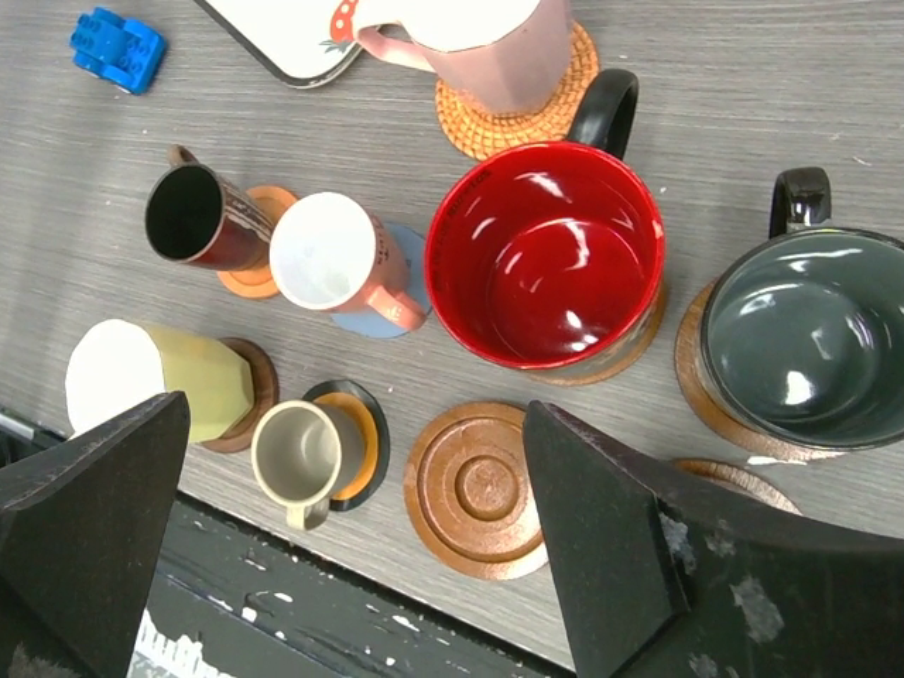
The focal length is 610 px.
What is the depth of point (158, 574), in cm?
49.1
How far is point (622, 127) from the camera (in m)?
0.320
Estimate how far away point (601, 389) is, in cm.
36.6
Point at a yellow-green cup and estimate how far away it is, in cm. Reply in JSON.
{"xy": [136, 360], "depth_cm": 36.8}
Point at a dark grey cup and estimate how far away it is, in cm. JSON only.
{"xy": [831, 311], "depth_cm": 30.7}
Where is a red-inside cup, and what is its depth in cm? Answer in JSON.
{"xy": [547, 240], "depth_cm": 36.6}
